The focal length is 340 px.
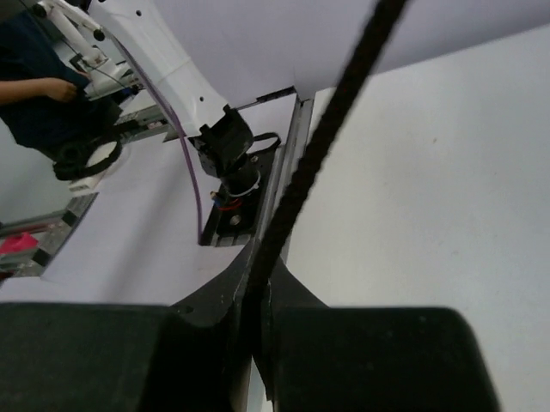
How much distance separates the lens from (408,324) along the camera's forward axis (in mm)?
34

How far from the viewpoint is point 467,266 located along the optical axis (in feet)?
1.143

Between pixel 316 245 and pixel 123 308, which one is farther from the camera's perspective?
pixel 316 245

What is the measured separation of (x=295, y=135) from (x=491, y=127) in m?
0.328

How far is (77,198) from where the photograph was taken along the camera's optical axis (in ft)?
2.820

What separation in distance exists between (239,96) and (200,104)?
1.262 feet

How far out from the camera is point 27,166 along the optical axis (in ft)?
5.483

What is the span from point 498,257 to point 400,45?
0.500m

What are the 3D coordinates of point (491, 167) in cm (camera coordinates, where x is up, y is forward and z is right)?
(5.5, 41.9, 27.2)

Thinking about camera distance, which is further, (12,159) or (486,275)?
(12,159)

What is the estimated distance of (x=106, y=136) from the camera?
98.4cm

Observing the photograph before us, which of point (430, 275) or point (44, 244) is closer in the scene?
point (430, 275)

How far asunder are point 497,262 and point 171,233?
1.599 feet

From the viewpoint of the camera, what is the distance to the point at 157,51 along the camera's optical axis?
16.25 inches

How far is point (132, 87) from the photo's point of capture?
1.322 meters

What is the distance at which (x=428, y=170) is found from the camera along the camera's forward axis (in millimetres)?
458

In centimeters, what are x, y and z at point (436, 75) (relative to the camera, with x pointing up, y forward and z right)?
(24.3, 59.8, 28.9)
